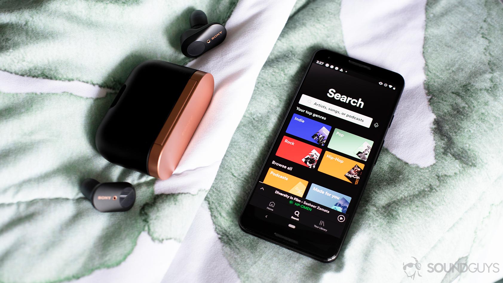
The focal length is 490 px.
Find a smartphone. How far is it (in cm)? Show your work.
Pixel: (323, 155)
Opposite edges: (283, 246), (364, 63)
Span in pixels = √((364 − 283)² + (246 − 63)²) = 200 px
Actual span ≈ 14.4 cm
Distance = focal length × actual span ÷ span in pixels = 490 × 14.4 ÷ 200 = 35.3 cm
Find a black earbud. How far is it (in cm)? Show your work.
Pixel: (109, 195)
Opposite edges: (80, 189), (134, 200)
Span in pixels = √((134 − 80)² + (200 − 189)²) = 55 px
Actual span ≈ 3.5 cm
Distance = focal length × actual span ÷ span in pixels = 490 × 3.5 ÷ 55 = 31.2 cm
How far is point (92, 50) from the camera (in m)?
0.353
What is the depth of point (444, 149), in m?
0.362
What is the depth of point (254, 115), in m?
0.373
